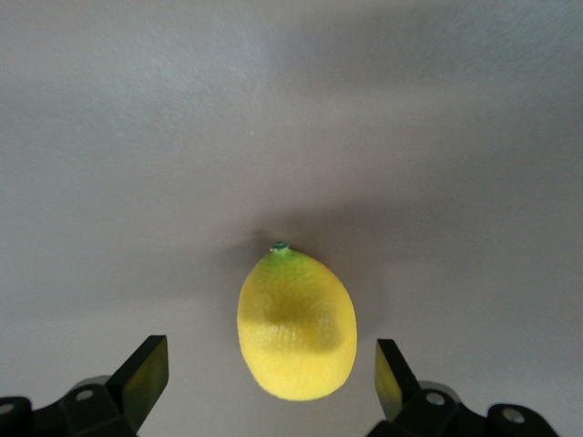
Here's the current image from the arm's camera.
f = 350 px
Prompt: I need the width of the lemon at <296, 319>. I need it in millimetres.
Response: 63 millimetres

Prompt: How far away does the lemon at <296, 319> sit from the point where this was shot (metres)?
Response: 0.170 metres

